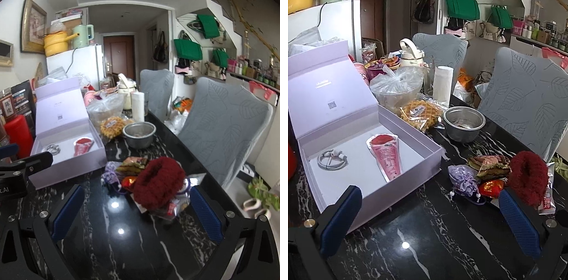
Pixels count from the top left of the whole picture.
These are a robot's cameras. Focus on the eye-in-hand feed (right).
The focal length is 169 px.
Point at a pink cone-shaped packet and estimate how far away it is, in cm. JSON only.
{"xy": [387, 157], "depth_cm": 32.5}
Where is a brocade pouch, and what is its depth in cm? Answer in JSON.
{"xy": [464, 179], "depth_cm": 25.8}
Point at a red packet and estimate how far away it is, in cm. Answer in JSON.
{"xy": [491, 187], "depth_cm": 24.8}
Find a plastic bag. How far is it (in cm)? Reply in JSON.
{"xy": [399, 84], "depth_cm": 41.2}
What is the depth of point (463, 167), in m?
0.280
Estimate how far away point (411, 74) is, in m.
0.441
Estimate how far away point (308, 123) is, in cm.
30.8
